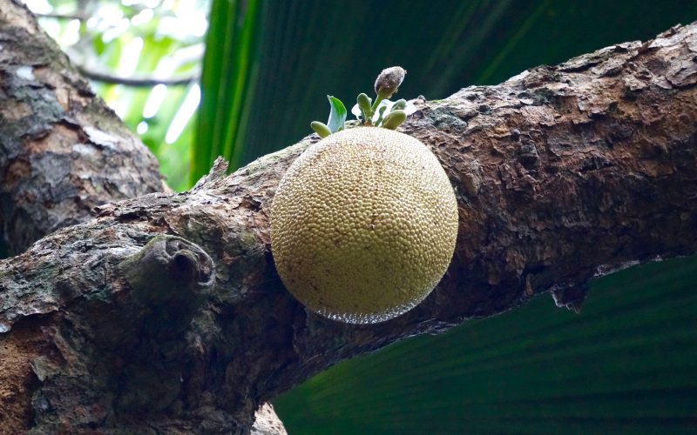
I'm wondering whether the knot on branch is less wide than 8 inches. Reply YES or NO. YES
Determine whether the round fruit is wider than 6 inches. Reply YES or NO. YES
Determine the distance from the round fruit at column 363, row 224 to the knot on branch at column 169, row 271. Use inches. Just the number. 8.5
